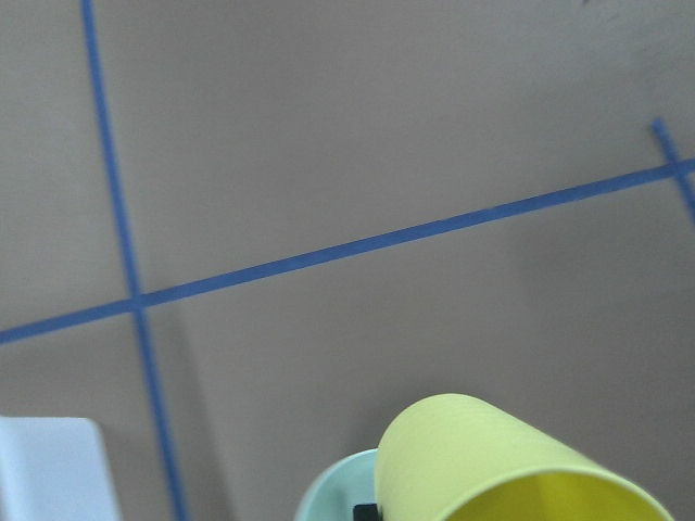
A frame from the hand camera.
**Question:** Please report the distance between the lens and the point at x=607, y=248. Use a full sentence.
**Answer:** The point at x=607, y=248 appears at a camera distance of 35.0cm.

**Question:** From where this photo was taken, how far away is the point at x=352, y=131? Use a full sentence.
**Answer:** From the look of it, the point at x=352, y=131 is 38.4cm from the camera.

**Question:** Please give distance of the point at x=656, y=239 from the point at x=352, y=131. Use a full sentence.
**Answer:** The point at x=656, y=239 and the point at x=352, y=131 are 22.9cm apart.

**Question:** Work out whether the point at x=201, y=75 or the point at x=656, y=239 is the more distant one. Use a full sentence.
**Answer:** Between the point at x=201, y=75 and the point at x=656, y=239, the more distant from the lens is the point at x=201, y=75.

